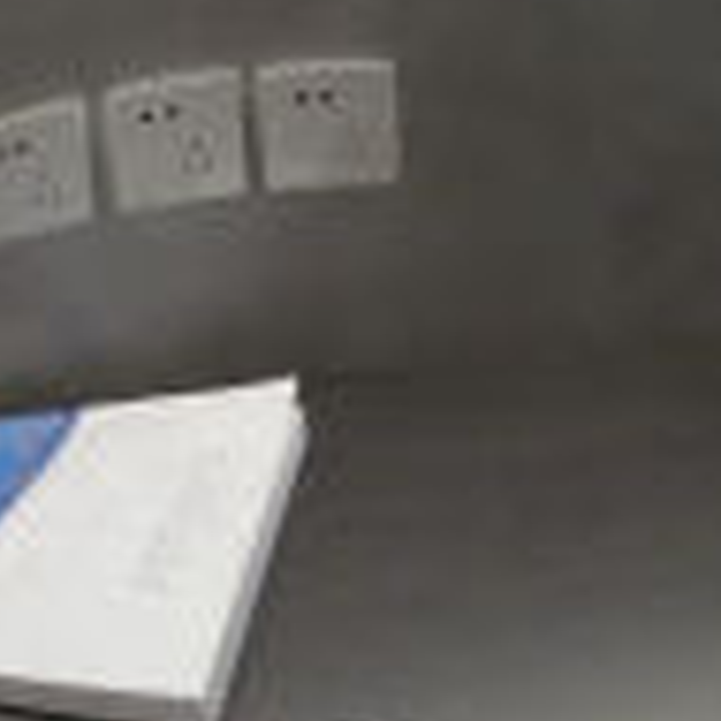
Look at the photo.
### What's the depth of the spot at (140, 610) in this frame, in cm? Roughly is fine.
24 cm

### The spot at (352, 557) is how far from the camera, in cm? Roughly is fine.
30 cm

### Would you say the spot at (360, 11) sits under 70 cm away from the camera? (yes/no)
yes

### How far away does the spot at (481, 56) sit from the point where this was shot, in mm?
431 mm

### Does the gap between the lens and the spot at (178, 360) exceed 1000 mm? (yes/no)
no

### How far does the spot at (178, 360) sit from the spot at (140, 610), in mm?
260 mm

